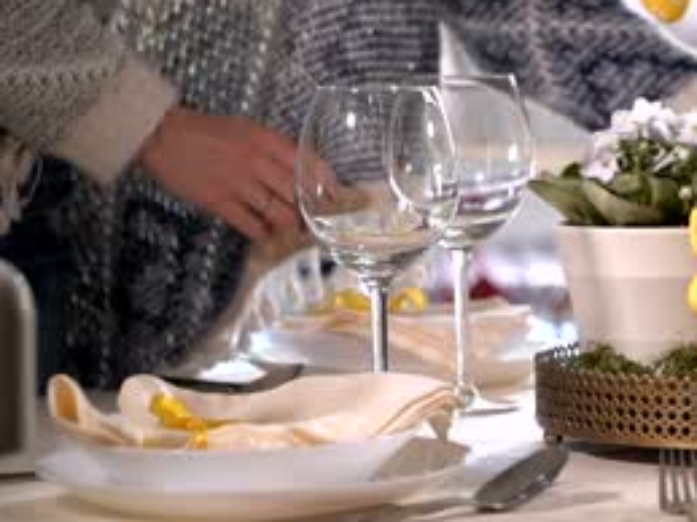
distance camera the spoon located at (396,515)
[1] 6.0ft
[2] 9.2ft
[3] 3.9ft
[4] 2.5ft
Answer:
1
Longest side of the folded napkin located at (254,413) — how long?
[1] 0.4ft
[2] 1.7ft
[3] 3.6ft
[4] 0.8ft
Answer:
4
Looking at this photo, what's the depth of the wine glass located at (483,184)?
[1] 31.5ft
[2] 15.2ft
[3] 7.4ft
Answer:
3
